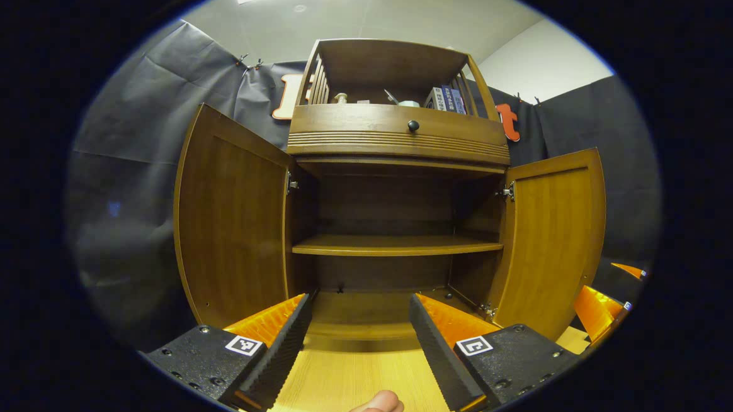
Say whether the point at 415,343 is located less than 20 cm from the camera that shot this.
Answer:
no
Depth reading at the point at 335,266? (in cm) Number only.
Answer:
74.8
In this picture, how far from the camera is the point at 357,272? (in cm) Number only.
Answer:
75.0
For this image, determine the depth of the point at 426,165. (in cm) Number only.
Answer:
40.4
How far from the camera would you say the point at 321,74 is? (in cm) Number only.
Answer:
57.2
